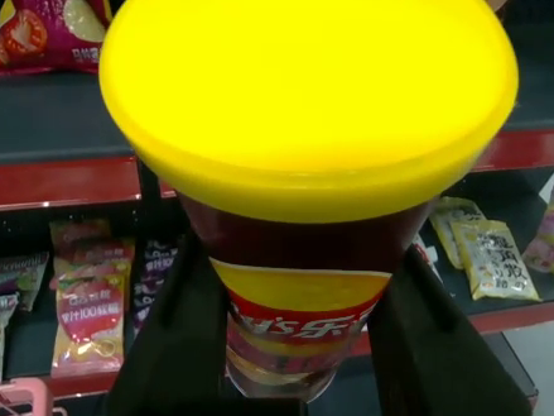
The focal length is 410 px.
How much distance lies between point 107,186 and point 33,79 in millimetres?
205

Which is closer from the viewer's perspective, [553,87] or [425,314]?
[425,314]

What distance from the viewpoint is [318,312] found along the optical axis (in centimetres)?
7.7

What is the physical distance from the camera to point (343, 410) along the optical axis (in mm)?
1002

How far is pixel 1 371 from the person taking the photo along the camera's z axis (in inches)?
23.65

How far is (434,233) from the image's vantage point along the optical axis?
894 millimetres

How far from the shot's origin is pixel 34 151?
359 millimetres

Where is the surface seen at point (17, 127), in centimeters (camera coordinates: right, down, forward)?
(-25.2, -7.8, 38.8)

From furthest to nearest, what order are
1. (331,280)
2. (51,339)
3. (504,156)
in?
(51,339) > (504,156) > (331,280)

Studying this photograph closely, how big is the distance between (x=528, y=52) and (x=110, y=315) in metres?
0.748

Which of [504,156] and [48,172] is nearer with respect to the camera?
[48,172]

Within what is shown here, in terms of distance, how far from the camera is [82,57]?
46.5 cm

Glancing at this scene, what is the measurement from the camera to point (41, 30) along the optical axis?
0.439 m

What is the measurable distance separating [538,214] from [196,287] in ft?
3.448

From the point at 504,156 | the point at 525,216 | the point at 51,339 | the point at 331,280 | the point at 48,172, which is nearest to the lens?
the point at 331,280

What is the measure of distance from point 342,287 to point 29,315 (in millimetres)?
766

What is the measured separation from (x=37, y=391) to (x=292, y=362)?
0.428 m

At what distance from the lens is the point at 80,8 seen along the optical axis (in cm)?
44.6

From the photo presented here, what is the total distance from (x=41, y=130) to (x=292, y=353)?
0.387m

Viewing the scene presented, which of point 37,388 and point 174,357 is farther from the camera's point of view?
point 37,388

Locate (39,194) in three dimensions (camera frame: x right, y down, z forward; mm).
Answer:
(-214, -12, 360)

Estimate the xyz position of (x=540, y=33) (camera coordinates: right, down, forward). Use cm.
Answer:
(41.0, -27.1, 66.0)

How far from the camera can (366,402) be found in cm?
101.8
